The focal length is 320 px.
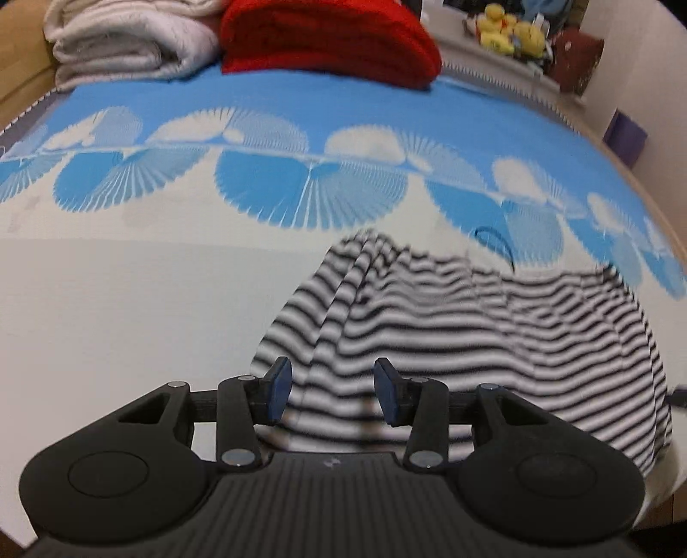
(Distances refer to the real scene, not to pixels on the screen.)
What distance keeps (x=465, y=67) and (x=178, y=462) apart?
1.522m

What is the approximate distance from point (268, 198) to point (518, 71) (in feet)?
4.579

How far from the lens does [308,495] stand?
0.164 feet

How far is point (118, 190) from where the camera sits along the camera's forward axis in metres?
0.356

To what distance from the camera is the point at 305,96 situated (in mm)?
587

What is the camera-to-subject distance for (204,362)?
0.246m

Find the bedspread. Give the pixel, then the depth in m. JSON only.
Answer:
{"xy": [128, 300], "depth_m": 0.266}

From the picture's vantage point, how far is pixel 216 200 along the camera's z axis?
0.362 m

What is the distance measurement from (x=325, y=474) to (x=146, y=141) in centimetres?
57.2

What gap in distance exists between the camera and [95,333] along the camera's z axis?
24.0cm

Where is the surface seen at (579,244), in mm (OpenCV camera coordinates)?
(418, -73, 429)

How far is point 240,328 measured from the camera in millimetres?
269

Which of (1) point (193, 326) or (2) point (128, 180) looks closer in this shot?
(1) point (193, 326)

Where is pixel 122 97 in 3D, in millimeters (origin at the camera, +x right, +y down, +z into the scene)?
(-516, -460, 547)

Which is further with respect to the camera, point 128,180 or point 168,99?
point 168,99

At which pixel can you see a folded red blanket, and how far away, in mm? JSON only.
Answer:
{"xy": [326, 38], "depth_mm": 609}

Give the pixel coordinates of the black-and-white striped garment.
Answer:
(493, 326)

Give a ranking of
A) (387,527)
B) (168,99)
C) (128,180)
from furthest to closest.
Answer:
1. (168,99)
2. (128,180)
3. (387,527)

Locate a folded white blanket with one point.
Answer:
(128, 38)

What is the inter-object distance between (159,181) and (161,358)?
0.261 meters

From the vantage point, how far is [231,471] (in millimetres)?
56
